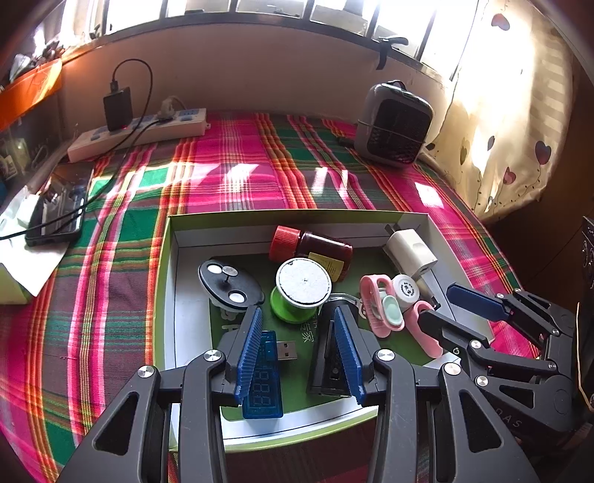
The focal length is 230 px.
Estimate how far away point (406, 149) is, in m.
0.316
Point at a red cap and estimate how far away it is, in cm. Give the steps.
Pixel: (283, 247)
Endpoints: (279, 262), (288, 227)
Size in pixels = √((288 − 279)² + (262 − 227)²) = 36 px
Physical size ≈ 2.6 cm
Distance = focal length × physical size / size in pixels = 230 × 2.6 / 36 = 16.6 cm
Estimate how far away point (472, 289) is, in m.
0.143
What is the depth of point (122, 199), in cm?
19.0
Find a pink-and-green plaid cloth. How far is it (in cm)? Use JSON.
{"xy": [283, 163], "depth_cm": 27.9}
